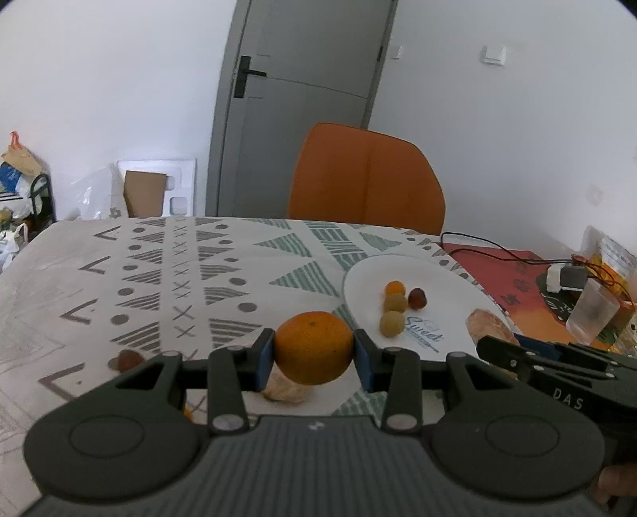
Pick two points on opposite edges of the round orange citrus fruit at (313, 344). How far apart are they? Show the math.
True size ≈ 3.5 cm
Edge pixels: (313, 311), (313, 384)
Size in pixels = 384 - 311 = 73 px
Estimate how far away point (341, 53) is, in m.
1.347
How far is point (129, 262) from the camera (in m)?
0.308
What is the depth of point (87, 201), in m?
1.150
